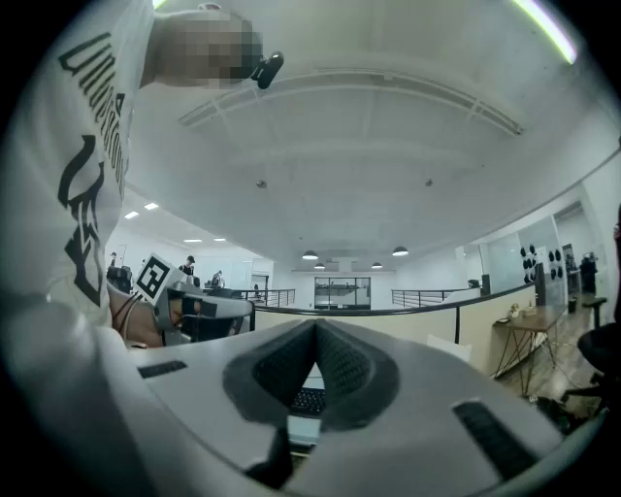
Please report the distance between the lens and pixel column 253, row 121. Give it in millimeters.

~1835 mm

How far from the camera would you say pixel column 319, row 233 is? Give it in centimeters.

~542.3 cm

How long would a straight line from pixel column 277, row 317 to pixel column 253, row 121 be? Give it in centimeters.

~278.8 cm

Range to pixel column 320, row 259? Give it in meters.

~7.064 m

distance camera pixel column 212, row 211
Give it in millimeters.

~2704 mm

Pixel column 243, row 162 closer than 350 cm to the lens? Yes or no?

Yes

